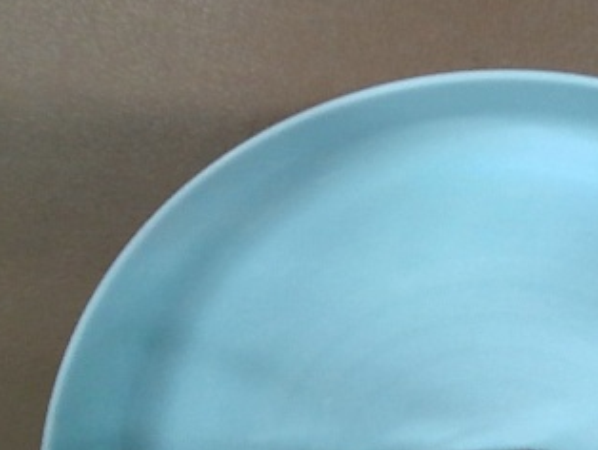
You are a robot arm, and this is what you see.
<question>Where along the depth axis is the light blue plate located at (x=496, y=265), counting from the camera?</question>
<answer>~0.145 m</answer>
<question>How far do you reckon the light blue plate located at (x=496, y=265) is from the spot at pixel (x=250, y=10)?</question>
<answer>~0.072 m</answer>
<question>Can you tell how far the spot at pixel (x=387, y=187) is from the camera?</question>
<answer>~0.147 m</answer>
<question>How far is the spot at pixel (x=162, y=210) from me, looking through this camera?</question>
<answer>~0.143 m</answer>
